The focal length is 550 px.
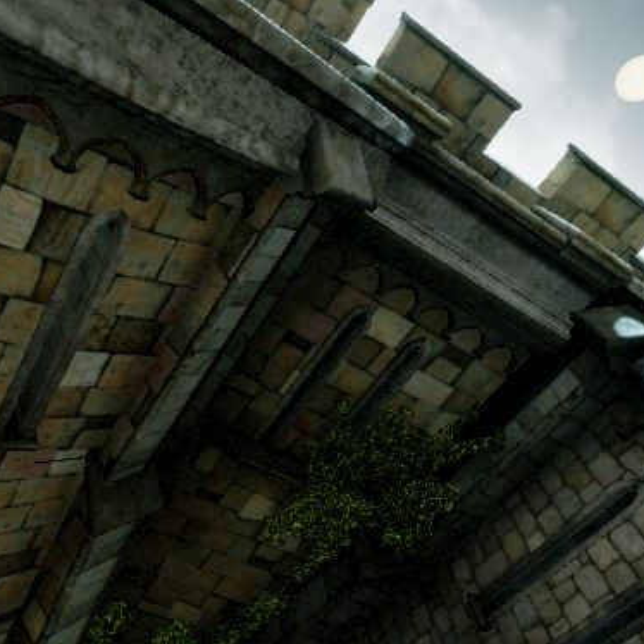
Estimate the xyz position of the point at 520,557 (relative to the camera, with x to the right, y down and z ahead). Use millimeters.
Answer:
(2447, 2969, 7095)

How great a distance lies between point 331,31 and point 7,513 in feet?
28.5

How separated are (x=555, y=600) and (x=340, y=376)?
3602mm

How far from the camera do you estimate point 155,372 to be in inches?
215

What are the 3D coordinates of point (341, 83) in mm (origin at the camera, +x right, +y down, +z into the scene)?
(114, -1718, 4171)

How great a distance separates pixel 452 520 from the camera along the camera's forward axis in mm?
7741

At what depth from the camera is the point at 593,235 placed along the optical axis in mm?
11238

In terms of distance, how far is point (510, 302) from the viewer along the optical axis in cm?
710

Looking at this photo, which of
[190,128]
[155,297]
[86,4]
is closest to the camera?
[86,4]

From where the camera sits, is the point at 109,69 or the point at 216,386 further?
the point at 216,386

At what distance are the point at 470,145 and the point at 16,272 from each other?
8.19 m

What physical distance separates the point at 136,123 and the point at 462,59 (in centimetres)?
712

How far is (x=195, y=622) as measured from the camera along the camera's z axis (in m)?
9.13

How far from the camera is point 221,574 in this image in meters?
8.79

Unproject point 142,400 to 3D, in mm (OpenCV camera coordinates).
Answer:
(-1907, 831, 5563)

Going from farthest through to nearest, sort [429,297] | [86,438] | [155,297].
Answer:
[429,297] > [86,438] > [155,297]

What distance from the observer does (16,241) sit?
384cm

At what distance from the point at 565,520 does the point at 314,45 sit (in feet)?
26.4

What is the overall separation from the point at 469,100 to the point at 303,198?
6035 mm

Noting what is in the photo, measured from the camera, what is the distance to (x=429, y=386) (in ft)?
26.0

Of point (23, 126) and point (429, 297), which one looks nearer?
point (23, 126)

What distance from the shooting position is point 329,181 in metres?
4.42

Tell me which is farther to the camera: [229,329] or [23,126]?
[229,329]
